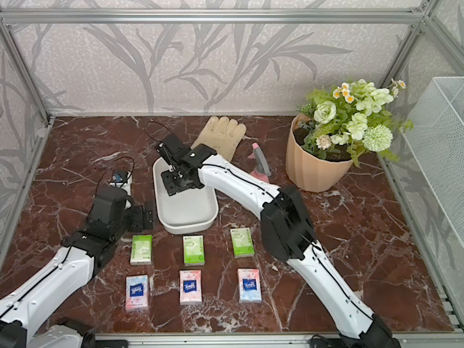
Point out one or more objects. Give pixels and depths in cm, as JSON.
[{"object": "pink Tempo pack", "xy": [190, 280], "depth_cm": 83.4}, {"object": "pink blue Tempo pack", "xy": [137, 286], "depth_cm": 82.1}, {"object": "terracotta flower pot", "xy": [311, 172], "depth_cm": 91.3}, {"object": "artificial green white flowers", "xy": [326, 120], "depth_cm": 86.0}]
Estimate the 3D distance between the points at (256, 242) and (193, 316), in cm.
24.7
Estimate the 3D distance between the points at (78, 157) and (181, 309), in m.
0.577
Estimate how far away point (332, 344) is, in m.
0.760
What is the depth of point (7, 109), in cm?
104.1
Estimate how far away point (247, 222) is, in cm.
96.5
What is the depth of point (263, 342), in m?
0.784
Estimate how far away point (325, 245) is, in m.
0.921
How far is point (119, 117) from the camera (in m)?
1.234
